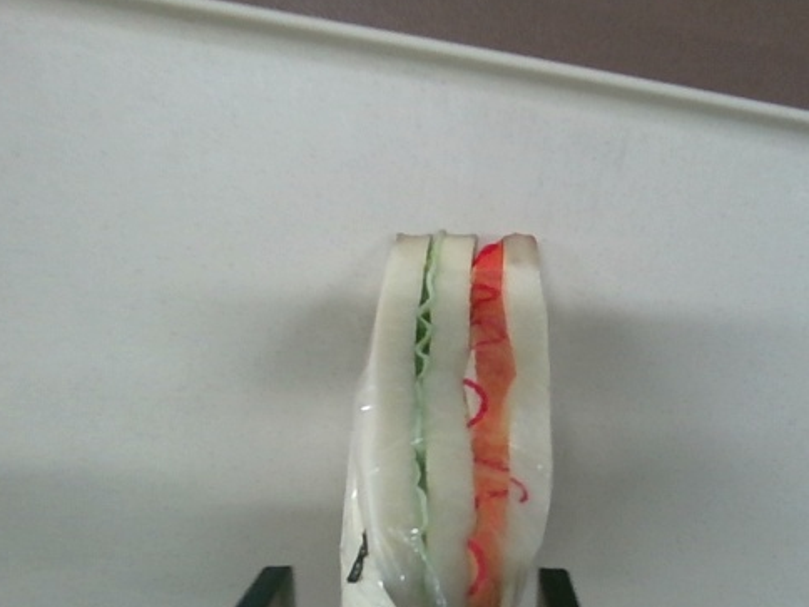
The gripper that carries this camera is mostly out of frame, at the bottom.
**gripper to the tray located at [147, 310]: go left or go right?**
Left.

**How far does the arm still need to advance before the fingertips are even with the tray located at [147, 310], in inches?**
~2.3 in.

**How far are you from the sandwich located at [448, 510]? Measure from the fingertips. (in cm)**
~2.4 cm.

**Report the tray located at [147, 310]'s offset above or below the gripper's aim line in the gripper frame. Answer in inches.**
2.7 in up.

